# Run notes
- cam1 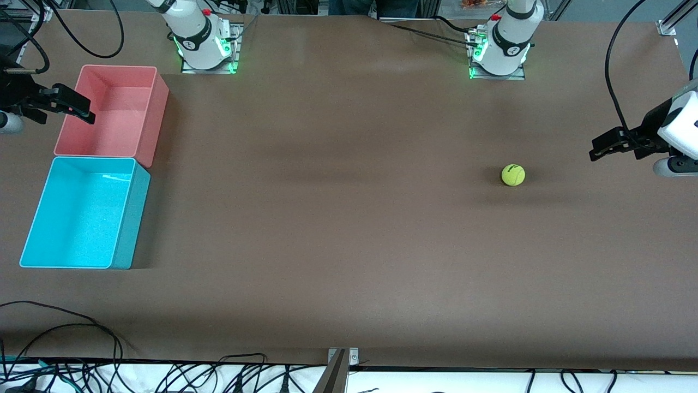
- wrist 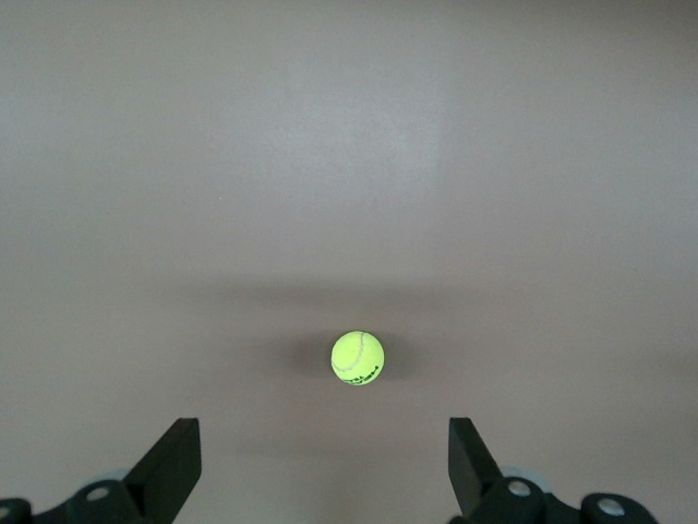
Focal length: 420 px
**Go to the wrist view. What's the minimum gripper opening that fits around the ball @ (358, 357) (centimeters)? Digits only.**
7.0

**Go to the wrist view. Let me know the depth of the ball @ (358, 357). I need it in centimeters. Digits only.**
54.1

